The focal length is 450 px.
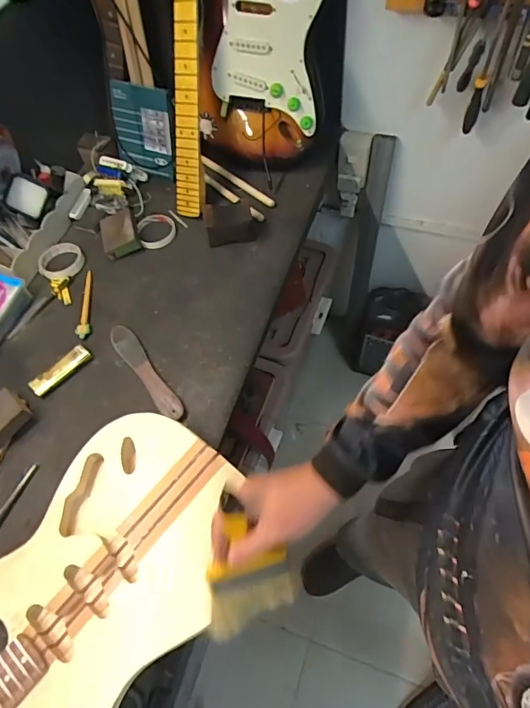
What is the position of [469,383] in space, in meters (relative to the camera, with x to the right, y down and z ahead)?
(0.186, 0.027, 0.410)

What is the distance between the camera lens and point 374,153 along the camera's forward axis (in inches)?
42.93

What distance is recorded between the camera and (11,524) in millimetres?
665

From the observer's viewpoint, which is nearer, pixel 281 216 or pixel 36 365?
pixel 36 365

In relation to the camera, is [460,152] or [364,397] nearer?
[364,397]

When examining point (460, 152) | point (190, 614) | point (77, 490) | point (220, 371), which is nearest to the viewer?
point (190, 614)

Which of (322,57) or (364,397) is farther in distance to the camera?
(322,57)

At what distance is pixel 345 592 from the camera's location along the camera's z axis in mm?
1277

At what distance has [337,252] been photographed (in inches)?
52.87

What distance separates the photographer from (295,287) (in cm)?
121.5

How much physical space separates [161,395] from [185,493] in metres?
0.184

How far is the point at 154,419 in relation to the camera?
0.704 meters

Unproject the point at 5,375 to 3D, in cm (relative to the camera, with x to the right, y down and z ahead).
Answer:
(-46.4, 3.8, 80.7)

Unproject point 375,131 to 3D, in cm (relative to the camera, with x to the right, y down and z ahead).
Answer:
(26.6, -53.4, 108.2)

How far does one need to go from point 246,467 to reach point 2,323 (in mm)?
591

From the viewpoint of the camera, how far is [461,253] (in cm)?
121.0

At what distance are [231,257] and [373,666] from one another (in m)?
1.107

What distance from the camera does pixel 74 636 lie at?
0.571 meters

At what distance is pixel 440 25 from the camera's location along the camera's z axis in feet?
2.683

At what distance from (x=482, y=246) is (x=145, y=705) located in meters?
0.986

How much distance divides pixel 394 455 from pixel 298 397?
1.126 meters

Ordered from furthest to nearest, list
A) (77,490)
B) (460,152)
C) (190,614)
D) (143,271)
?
(460,152) > (143,271) > (77,490) > (190,614)

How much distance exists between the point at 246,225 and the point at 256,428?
0.482 meters
